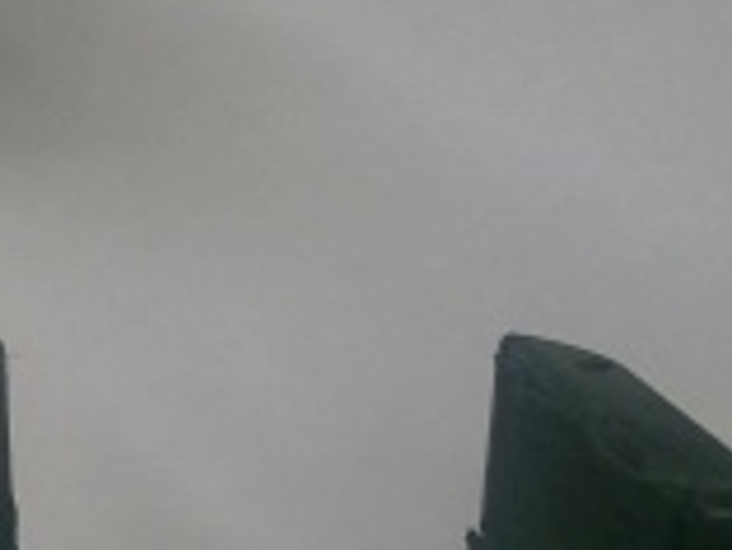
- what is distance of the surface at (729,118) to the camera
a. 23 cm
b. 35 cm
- a
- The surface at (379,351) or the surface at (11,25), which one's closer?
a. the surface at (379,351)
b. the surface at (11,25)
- a
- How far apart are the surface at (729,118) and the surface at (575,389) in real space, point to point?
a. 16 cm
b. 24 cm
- a
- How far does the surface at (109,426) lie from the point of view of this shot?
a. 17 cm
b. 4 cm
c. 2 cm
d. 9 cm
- a
